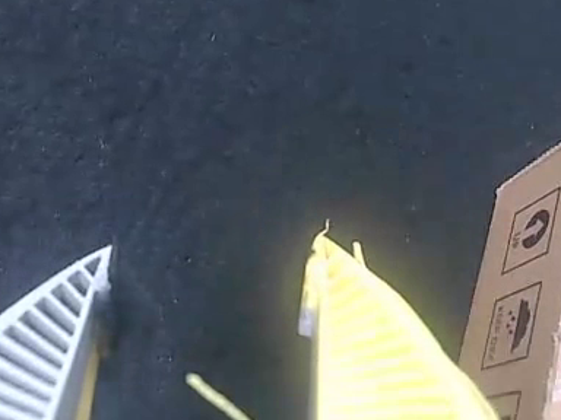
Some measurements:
In the depth comparison of the spot at (522, 88) and the spot at (135, 334), the closer one is the spot at (135, 334).
The spot at (13, 3) has a depth from the camera of 21.6 cm.
The distance separating the spot at (522, 88) and the spot at (135, 334) is roughly 17.3 cm.
